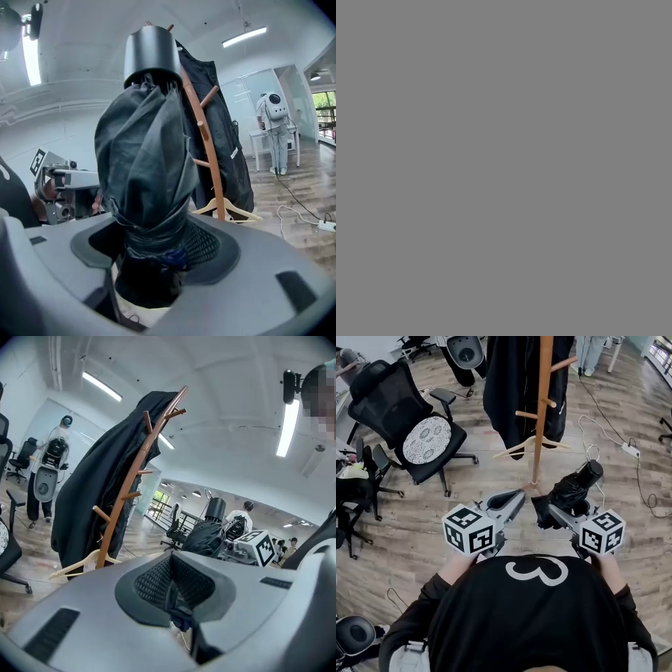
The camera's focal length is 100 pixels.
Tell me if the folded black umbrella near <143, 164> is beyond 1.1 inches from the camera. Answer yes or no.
Yes.
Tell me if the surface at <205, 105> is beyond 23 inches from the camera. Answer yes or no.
No.
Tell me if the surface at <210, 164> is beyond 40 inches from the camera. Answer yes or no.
No.
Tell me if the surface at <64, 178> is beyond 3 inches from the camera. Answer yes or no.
Yes.
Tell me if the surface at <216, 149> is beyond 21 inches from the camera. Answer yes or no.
No.
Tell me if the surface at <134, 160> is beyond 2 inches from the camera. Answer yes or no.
Yes.
